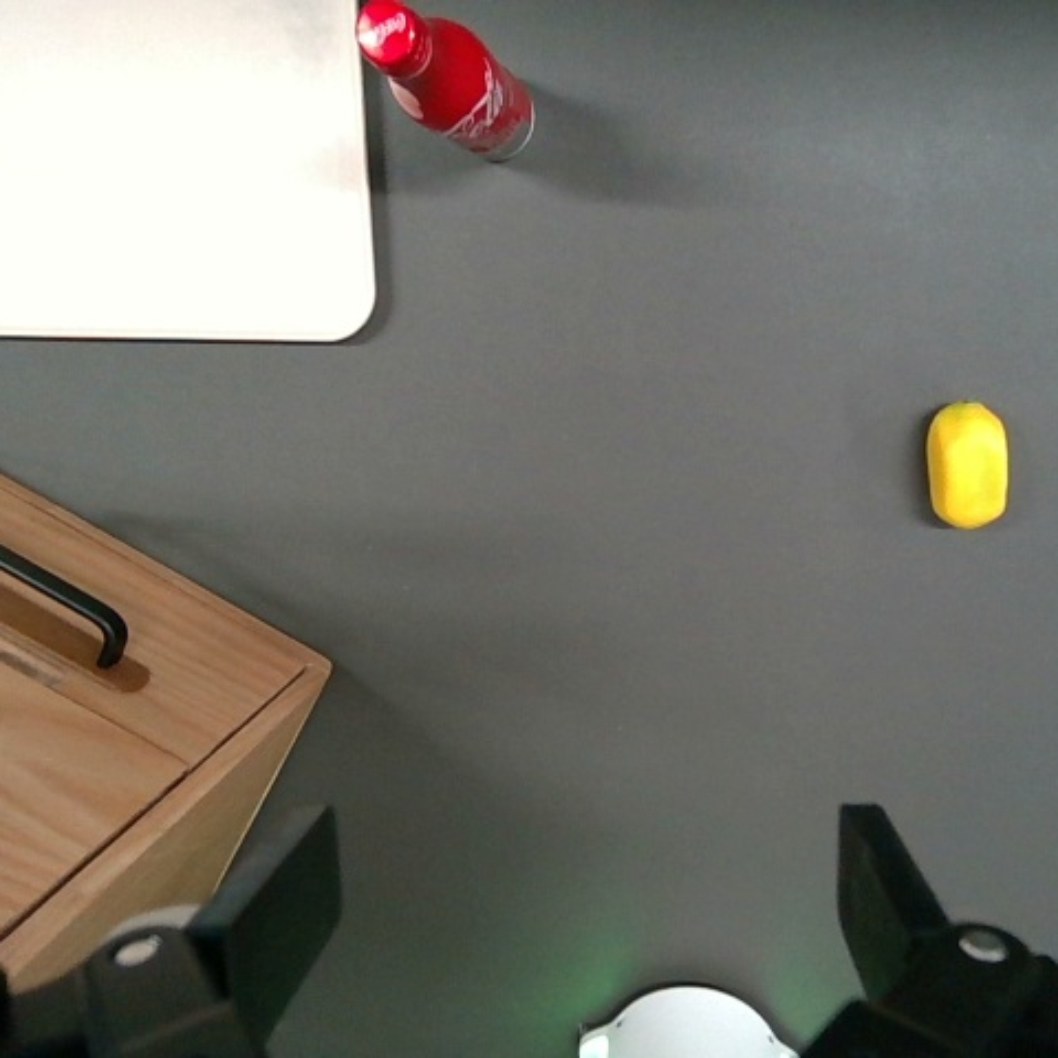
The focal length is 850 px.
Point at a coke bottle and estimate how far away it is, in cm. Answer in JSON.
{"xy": [446, 78], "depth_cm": 39.5}
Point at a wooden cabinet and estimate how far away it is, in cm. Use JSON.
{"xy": [71, 704], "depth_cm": 46.8}
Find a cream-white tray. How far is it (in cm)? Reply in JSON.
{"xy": [137, 199], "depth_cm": 55.9}
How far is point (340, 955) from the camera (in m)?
0.717
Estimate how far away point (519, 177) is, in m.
0.540
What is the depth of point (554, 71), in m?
0.522
